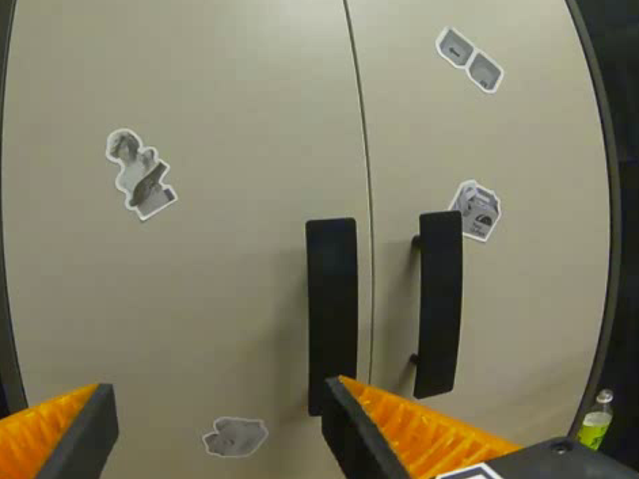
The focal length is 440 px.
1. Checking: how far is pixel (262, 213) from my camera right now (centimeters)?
Approx. 28.0 centimeters.
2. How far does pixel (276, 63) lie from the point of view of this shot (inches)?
Approx. 10.9 inches.
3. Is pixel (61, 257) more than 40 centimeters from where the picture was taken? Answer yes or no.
No.
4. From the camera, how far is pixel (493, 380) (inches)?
Approx. 13.4 inches.
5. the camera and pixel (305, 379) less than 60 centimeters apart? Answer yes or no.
Yes.
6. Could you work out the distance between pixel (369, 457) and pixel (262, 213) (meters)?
Approx. 0.202 meters.
